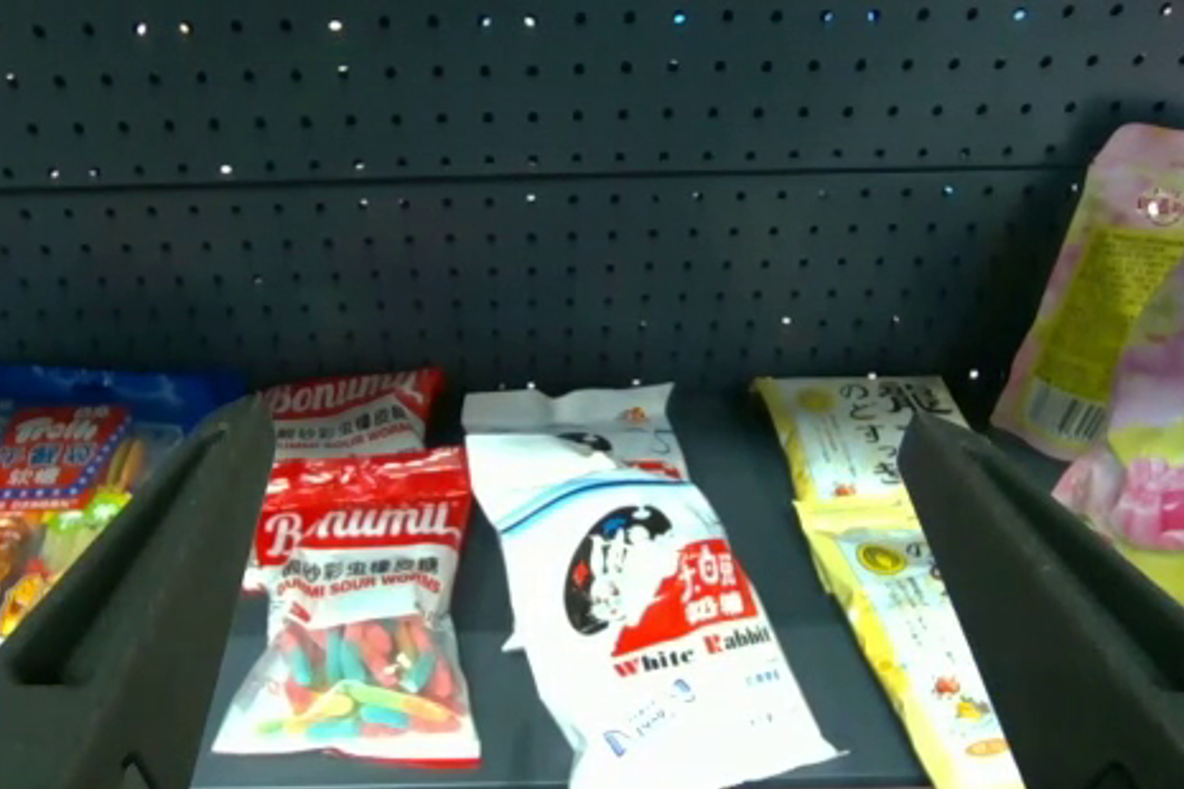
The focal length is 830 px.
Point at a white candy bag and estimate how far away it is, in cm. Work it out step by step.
Pixel: (670, 696)
Endpoints: (523, 638), (739, 568)
Span in the image = √((739 − 523)² + (638 − 568)²) = 227 px
Actual span ≈ 11.6 cm
Distance = focal length × actual span / span in the image = 830 × 11.6 / 227 = 42.4 cm
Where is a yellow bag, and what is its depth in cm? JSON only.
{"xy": [874, 561], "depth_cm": 46.9}
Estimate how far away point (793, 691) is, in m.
0.410
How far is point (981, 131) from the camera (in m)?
0.465
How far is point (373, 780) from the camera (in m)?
0.401
